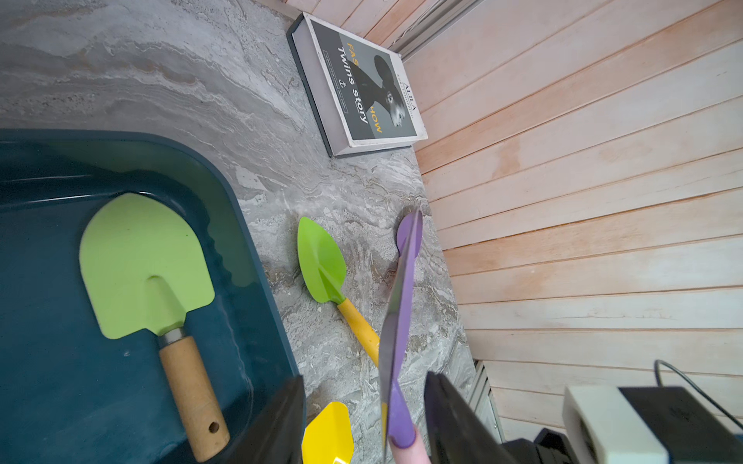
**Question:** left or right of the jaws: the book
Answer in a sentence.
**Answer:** Compared with the jaws, the book is off to the left.

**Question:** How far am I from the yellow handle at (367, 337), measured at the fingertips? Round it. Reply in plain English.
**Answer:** Distance from the fingertips to the yellow handle at (367, 337): 25 cm.

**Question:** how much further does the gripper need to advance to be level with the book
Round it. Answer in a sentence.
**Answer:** In the pointing direction, the distance still to close between the jaws and the book is 39 cm.

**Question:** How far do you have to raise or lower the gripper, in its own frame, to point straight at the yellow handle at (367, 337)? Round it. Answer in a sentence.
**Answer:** The TCP, moving up or down in gripper coordinates to center on the yellow handle at (367, 337), needs to go 17 cm down.

